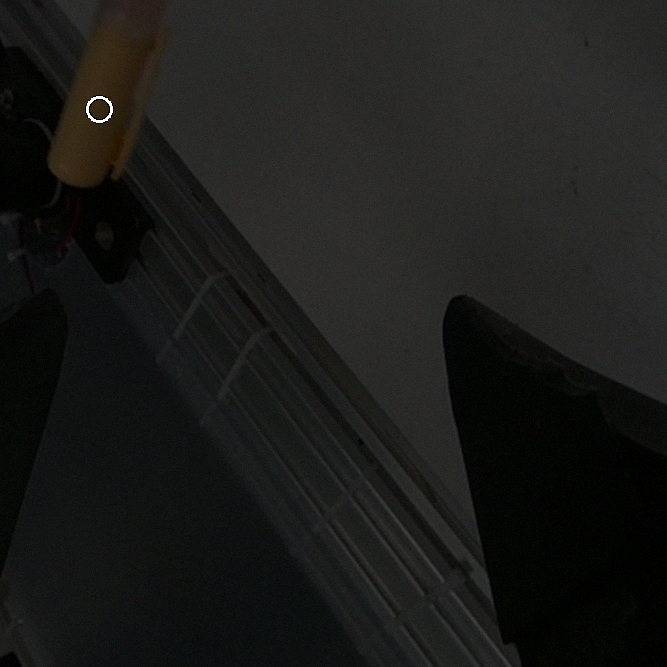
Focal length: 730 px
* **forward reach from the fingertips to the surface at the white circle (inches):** 2.0
